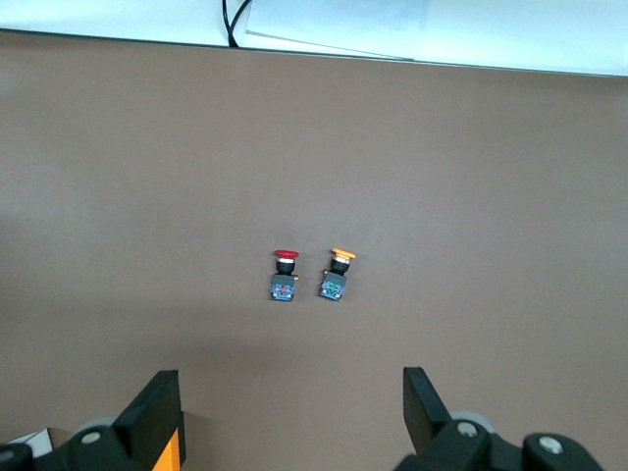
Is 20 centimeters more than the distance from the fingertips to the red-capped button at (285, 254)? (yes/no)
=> No.
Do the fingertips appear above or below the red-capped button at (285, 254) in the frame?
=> Below.
